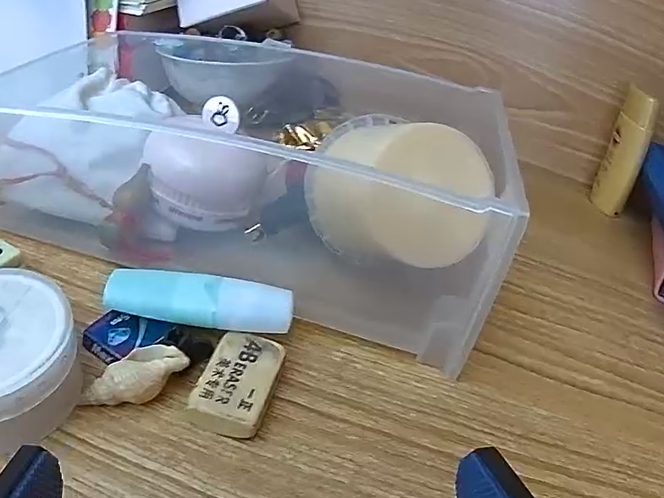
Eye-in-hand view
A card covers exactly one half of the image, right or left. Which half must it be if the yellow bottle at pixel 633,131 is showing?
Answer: left
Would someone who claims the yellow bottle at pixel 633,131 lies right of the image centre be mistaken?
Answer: no
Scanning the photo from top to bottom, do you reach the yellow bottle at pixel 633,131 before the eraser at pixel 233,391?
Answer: yes
